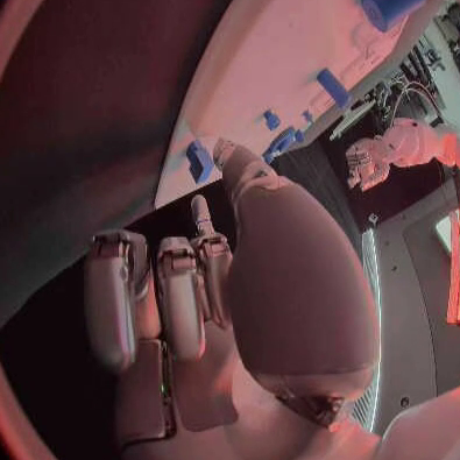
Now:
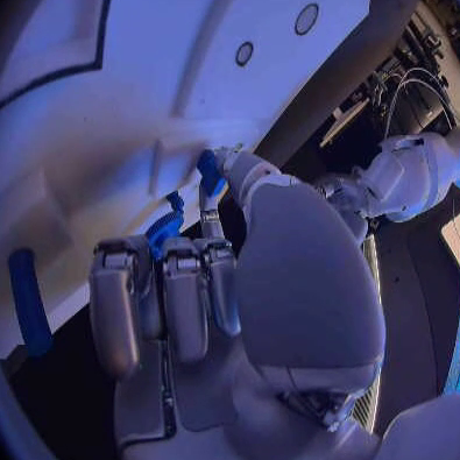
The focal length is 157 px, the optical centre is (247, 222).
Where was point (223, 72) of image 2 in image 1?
[354, 70]
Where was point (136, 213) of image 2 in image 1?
[299, 110]
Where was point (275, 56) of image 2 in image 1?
[361, 69]
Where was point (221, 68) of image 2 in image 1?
[355, 69]
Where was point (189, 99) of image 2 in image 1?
[347, 74]
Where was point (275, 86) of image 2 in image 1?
[353, 80]
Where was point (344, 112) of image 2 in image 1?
[352, 111]
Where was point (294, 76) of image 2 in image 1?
[358, 77]
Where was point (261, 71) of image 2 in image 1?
[356, 73]
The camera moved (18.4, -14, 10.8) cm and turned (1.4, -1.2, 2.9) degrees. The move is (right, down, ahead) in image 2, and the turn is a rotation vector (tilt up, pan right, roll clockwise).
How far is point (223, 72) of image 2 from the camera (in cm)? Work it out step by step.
In image 1: (354, 70)
Lens distortion: too large to triangulate
Depth ≈ 7.0 cm
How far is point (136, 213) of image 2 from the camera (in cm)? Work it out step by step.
In image 1: (299, 110)
Lens distortion: too large to triangulate
Depth ≈ 12.1 cm
